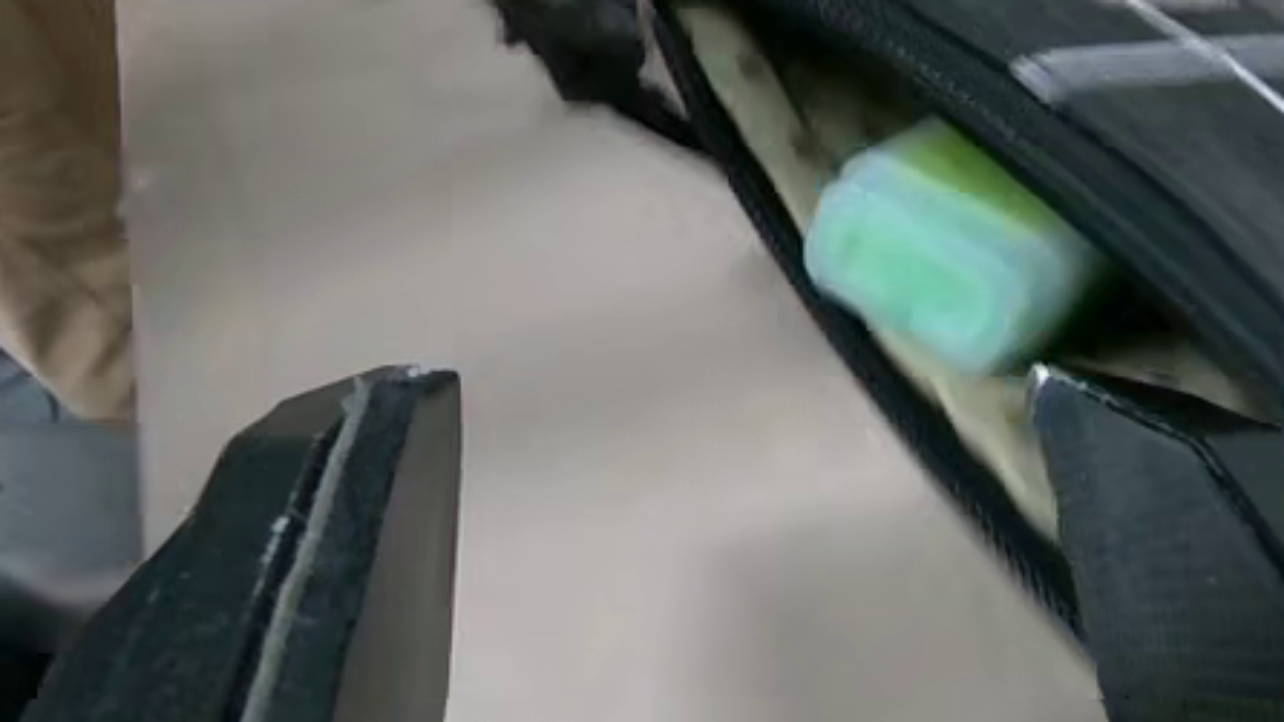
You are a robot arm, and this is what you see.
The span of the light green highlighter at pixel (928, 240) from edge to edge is 2.5 cm.
